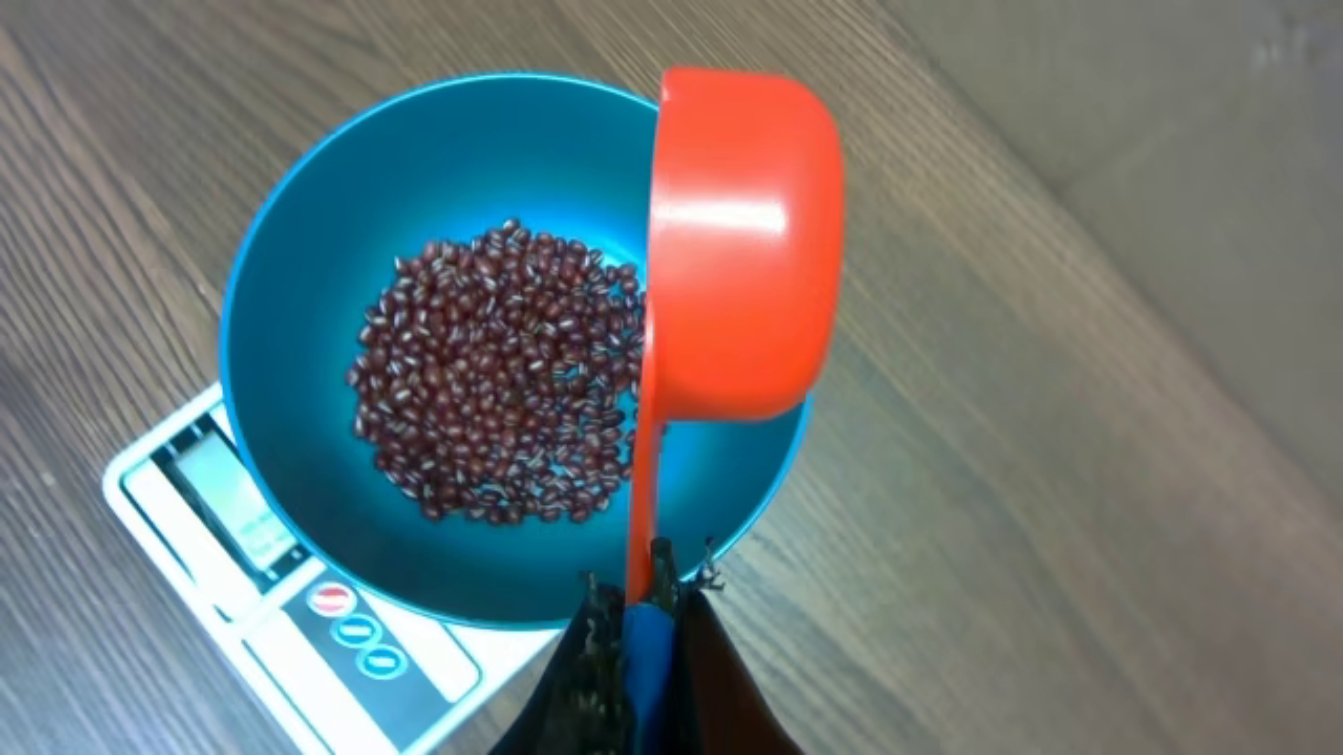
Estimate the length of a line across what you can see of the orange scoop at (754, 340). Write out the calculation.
Real span ≈ 2.8 cm
Edges: (646, 333), (826, 345)
Apparent span = sqrt((826 - 646)^2 + (345 - 333)^2) = 180 px
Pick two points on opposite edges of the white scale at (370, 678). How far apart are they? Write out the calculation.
Real span ≈ 15.8 cm
Edges: (113, 459), (464, 718)
Apparent span = sqrt((464 - 113)^2 + (718 - 459)^2) = 436 px
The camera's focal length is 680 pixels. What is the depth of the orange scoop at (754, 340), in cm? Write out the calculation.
Depth = focal length * real span / apparent span = 680 * 2.8 / 180 = 10.6 cm
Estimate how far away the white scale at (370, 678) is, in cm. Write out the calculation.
Depth = focal length * real span / apparent span = 680 * 15.8 / 436 = 24.6 cm
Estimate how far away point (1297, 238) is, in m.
0.306
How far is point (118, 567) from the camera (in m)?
0.249
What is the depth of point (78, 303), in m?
0.270
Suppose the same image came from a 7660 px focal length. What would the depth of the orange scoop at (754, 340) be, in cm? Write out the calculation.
Depth = focal length * real span / apparent span = 7660 * 2.8 / 180 = 119.2 cm
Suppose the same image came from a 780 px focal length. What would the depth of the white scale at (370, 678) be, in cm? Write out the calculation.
Depth = focal length * real span / apparent span = 780 * 15.8 / 436 = 28.3 cm
